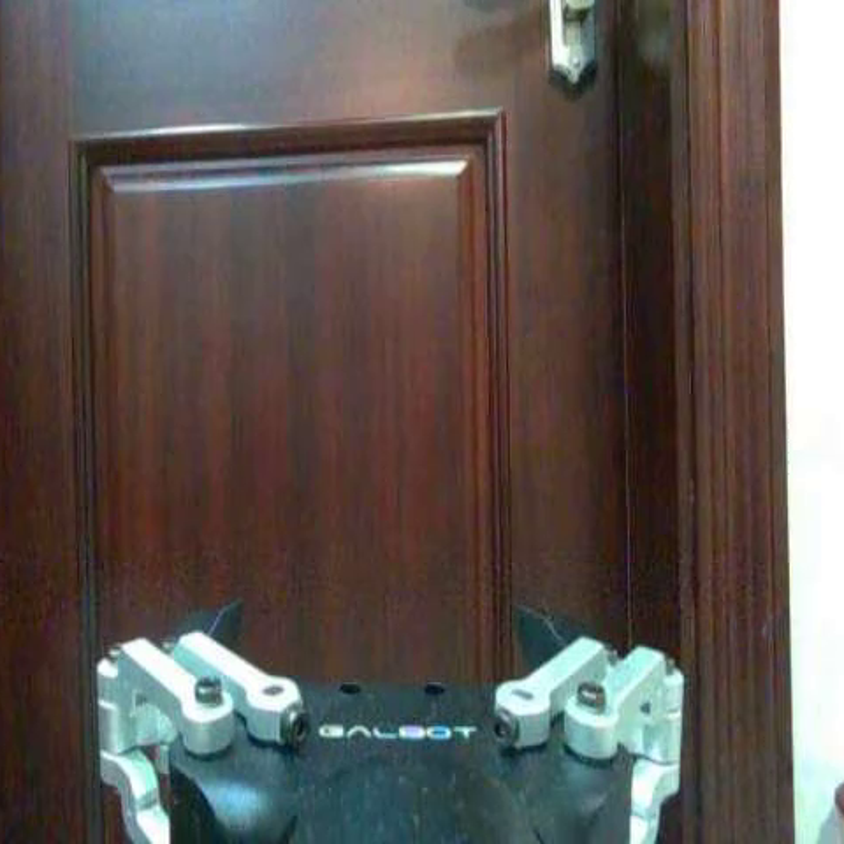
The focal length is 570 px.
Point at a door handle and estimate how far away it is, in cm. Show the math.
Pixel: (575, 51)
Opposite edges: (551, 43), (595, 43)
Apparent span = 595 - 551 = 44 px
True span ≈ 4.4 cm
Depth = focal length * true span / apparent span = 570 * 4.4 / 44 = 57.0 cm
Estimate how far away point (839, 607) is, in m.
0.473
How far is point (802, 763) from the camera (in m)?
0.471
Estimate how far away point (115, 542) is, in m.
0.597
